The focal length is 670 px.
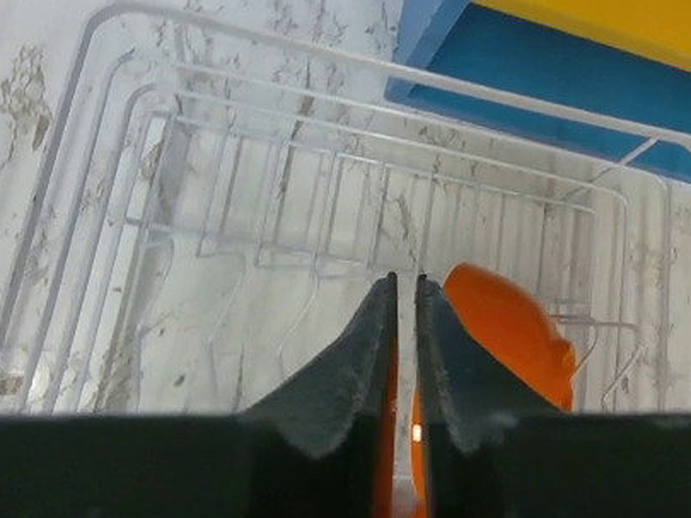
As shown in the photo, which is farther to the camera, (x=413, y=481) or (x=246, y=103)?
(x=246, y=103)

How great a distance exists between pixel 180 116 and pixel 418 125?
0.145 meters

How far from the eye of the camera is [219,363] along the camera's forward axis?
38.1 cm

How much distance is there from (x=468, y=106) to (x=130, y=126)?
0.667ft

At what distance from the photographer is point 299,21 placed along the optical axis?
417 millimetres

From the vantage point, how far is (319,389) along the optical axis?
9.0cm

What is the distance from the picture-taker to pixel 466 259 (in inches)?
16.21

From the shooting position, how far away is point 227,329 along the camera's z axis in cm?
38.4

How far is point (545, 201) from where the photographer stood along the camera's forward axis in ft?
1.388

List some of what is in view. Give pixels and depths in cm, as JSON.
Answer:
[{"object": "orange bowl", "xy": [512, 334], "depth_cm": 28.7}, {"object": "dish rack", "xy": [301, 193], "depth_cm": 40.2}]

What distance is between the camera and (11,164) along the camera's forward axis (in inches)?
14.92

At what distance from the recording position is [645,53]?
0.981 feet

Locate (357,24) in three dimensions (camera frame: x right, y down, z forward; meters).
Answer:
(0.008, -0.152, 0.423)

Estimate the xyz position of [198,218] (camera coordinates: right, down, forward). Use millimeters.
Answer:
(-83, -23, 390)

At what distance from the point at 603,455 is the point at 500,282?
28.4 cm

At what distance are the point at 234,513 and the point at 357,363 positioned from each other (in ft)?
0.214

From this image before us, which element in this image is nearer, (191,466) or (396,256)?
(191,466)

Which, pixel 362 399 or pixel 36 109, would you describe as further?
pixel 36 109
